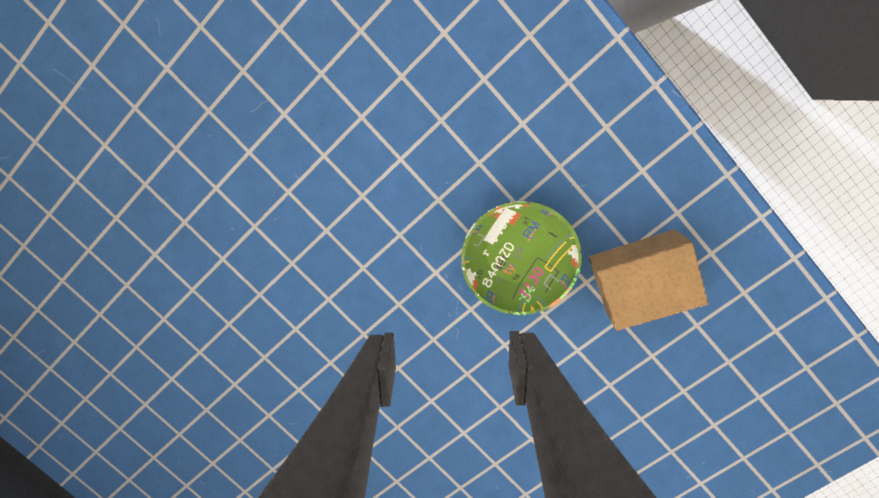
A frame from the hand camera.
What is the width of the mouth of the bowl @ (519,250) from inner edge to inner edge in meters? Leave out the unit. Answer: 0.08
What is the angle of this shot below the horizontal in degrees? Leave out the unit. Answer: 72
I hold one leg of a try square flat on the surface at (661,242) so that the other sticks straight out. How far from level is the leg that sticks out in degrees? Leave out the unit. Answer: 0
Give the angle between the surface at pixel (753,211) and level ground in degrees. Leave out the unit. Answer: 0
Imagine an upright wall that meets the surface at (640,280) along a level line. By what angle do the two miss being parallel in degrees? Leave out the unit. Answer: 90
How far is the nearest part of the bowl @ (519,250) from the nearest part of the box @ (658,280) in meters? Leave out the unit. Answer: 0.01
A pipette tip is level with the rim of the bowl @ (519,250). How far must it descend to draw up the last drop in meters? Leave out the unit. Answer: 0.02
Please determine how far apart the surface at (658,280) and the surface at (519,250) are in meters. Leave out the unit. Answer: 0.10
